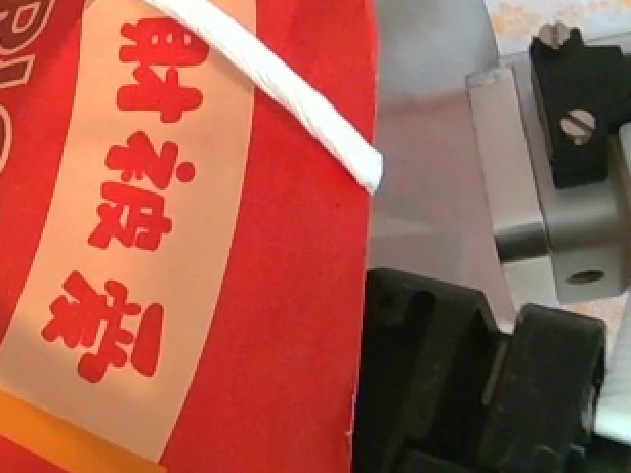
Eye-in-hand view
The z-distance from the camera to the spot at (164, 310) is 11.5 centimetres.
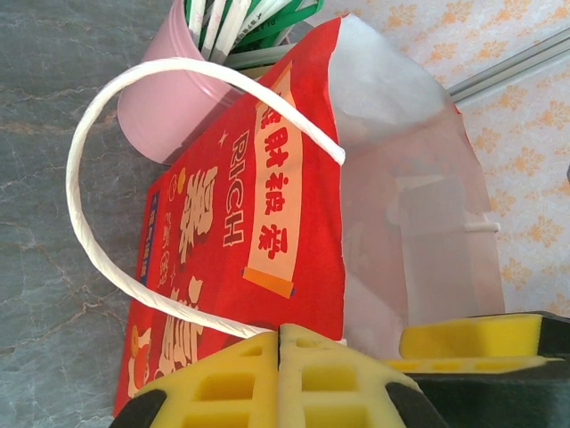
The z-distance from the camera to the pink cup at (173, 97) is 27.7 centimetres.
